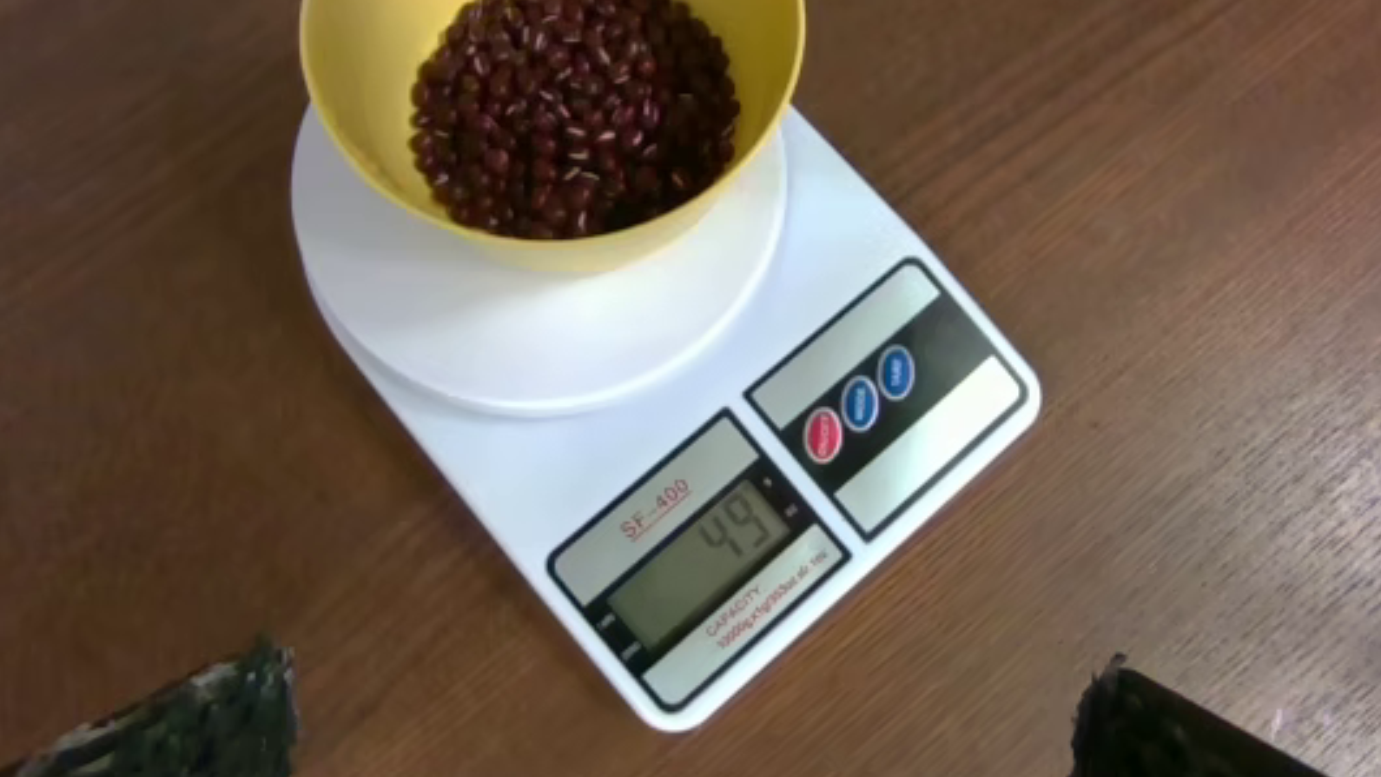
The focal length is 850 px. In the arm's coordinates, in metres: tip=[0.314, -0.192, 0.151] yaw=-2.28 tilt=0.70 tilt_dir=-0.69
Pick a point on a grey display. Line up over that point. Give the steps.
Grey display: pixel (725, 551)
Going straight down, the gripper lands at: (704, 657)
Error right in the image ≈ 0.006 m
Error up in the image ≈ 0.029 m
Image right, in the arm's axes = (cos(yaw), sin(yaw)) = (cos(-2.28), sin(-2.28)) = (-0.651, -0.759)
Image up, in the arm's axes = (-sin(yaw), cos(yaw)) = (0.759, -0.651)
Move = error right * image right + error up * image up = 0.006 * (-0.651, -0.759) + 0.029 * (0.759, -0.651) = (0.018, -0.023) m
New position = tip + move = (0.314, -0.192) + (0.018, -0.023) = (0.332, -0.215) m
Distance to move = sqrt(0.018^2 + (-0.023)^2) = 0.029 m
Lined up already (within 0.02 m)? 0.029 >= 0.02, so no
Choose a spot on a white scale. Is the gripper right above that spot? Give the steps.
White scale: pixel (517, 329)
Going straight down, the gripper lands at: (704, 657)
Error right in the image ≈ -0.052 m
Error up in the image ≈ 0.087 m
Image right, in the arm's axes = (cos(yaw), sin(yaw)) = (cos(-2.28), sin(-2.28)) = (-0.651, -0.759)
Image up, in the arm's axes = (-sin(yaw), cos(yaw)) = (0.759, -0.651)
Move = error right * image right + error up * image up = -0.052 * (-0.651, -0.759) + 0.087 * (0.759, -0.651) = (0.100, -0.017) m
New position = tip + move = (0.314, -0.192) + (0.100, -0.017) = (0.414, -0.209) m
Distance to move = sqrt(0.100^2 + (-0.017)^2) = 0.101 m
Lined up (within 0.02 m)? 0.101 >= 0.02, so no
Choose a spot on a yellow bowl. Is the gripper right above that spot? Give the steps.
Yellow bowl: pixel (751, 43)
Going straight down, the gripper lands at: (704, 657)
Error right in the image ≈ 0.012 m
Error up in the image ≈ 0.161 m
Image right, in the arm's axes = (cos(yaw), sin(yaw)) = (cos(-2.28), sin(-2.28)) = (-0.651, -0.759)
Image up, in the arm's axes = (-sin(yaw), cos(yaw)) = (0.759, -0.651)
Move = error right * image right + error up * image up = 0.012 * (-0.651, -0.759) + 0.161 * (0.759, -0.651) = (0.114, -0.114) m
New position = tip + move = (0.314, -0.192) + (0.114, -0.114) = (0.428, -0.306) m
Distance to move = sqrt(0.114^2 + (-0.114)^2) = 0.161 m
Lined up (within 0.02 m)? 0.161 >= 0.02, so no
